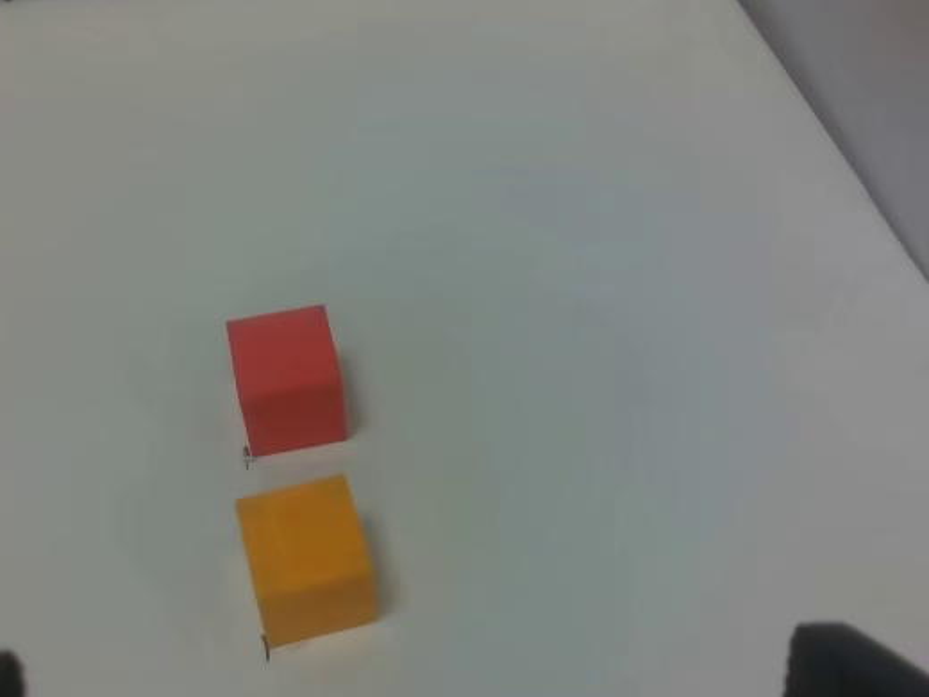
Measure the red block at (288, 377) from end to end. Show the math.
Real size ≈ 5.6 cm
Edge pixels: (277, 314), (301, 448)
Size in pixels = sqrt((301 - 277)^2 + (448 - 314)^2) = 136 px
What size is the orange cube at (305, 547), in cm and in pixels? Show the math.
Real size ≈ 5.5 cm
Edge pixels: (291, 486), (326, 634)
Size in pixels = sqrt((326 - 291)^2 + (634 - 486)^2) = 152 px
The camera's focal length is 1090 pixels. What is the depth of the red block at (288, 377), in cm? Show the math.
Depth = focal length * real size / size in pixels = 1090 * 5.6 / 136 = 44.9 cm
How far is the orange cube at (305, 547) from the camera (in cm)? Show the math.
Depth = focal length * real size / size in pixels = 1090 * 5.5 / 152 = 39.4 cm
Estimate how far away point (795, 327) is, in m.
0.488
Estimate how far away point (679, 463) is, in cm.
44.3
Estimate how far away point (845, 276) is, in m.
0.508
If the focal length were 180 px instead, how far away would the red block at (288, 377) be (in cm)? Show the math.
Depth = focal length * real size / size in pixels = 180 * 5.6 / 136 = 7.4 cm
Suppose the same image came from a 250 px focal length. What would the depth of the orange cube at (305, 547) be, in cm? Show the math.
Depth = focal length * real size / size in pixels = 250 * 5.5 / 152 = 9.0 cm
